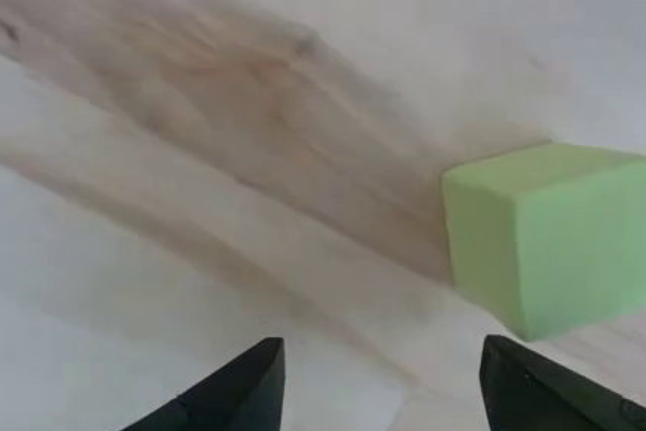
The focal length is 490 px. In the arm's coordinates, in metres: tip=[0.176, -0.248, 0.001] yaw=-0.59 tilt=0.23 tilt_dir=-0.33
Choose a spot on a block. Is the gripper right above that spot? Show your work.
Block: pixel (554, 204)
Going straight down, the gripper lands at: (374, 341)
Offset right in the image: about 0.020 m
Offset up in the image: about 0.037 m
Image right, in the arm's axes = (cos(yaw), sin(yaw)) = (cos(-0.59), sin(-0.59)) = (0.831, -0.556)
Image up, in the arm's axes = (-sin(yaw), cos(yaw)) = (0.556, 0.831)
Move = offset right * image right + offset up * image up = 0.020 * (0.831, -0.556) + 0.037 * (0.556, 0.831) = (0.037, 0.020) m
Target = tip + move = (0.176, -0.248) + (0.037, 0.020) = (0.213, -0.228) m
Distance to move = sqrt(0.037^2 + 0.020^2) = 0.042 m
Lined up (within 0.02 m)? 0.042 >= 0.02, so no
